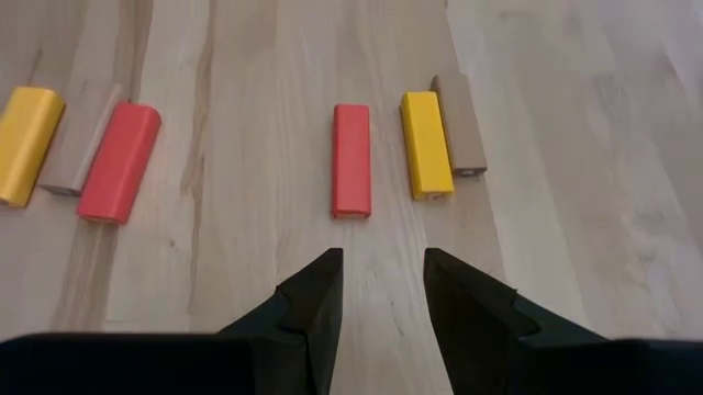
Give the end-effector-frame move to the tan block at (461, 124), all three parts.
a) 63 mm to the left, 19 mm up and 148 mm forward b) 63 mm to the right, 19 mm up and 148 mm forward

b)

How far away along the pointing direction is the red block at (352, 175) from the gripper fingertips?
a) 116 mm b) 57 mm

a)

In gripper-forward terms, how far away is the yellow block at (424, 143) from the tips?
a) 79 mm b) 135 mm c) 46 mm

b)

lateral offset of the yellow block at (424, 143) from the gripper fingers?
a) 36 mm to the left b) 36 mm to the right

b)

